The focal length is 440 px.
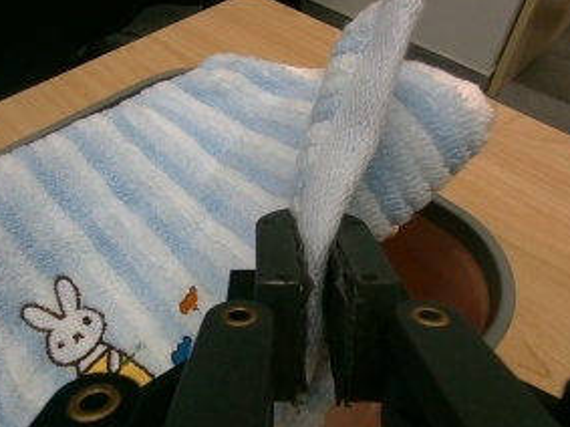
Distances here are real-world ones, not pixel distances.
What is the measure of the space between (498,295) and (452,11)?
1.29 metres

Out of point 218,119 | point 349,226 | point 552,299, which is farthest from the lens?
point 552,299

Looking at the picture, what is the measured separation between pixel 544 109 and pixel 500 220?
1214 millimetres

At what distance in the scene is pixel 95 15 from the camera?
1225 mm

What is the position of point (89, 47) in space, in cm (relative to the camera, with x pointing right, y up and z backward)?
(-60.1, 51.1, -132.6)

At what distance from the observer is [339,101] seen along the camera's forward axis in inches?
4.50

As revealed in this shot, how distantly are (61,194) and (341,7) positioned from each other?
1.46 m

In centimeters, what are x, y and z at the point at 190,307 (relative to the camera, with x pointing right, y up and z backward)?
(-2.6, -2.5, -11.7)

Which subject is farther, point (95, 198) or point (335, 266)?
point (95, 198)

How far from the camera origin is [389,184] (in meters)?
0.12

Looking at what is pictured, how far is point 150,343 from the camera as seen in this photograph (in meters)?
0.11

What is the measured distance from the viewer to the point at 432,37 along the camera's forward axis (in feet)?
4.29

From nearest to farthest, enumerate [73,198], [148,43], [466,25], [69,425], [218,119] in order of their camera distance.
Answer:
[69,425] → [73,198] → [218,119] → [148,43] → [466,25]

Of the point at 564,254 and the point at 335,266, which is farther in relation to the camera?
the point at 564,254

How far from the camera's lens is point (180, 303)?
120 millimetres

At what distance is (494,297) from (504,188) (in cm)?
17.2

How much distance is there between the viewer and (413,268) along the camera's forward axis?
0.620 feet

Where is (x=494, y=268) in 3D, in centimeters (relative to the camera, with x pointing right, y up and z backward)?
(7.2, -1.9, -15.3)

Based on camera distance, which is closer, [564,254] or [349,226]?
[349,226]

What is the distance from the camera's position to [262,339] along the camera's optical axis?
0.207ft

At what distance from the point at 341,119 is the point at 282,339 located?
54 mm

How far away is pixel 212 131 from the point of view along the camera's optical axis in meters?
0.18

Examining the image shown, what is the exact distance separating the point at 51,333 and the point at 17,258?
0.088 feet
